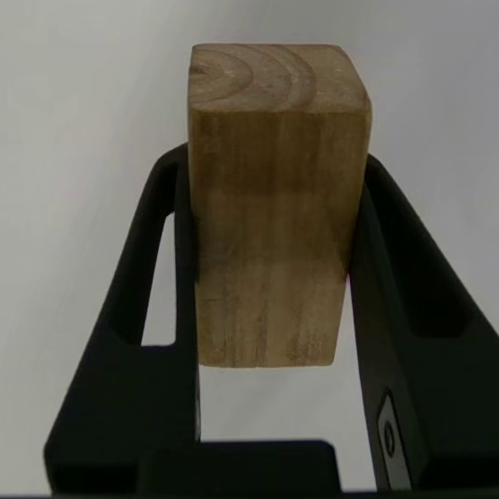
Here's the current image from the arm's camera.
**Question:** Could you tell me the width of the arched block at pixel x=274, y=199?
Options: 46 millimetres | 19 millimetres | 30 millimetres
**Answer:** 30 millimetres

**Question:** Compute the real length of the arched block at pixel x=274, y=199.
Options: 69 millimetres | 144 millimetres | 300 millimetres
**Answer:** 69 millimetres

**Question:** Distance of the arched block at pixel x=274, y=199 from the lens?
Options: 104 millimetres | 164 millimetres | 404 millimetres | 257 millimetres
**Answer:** 104 millimetres

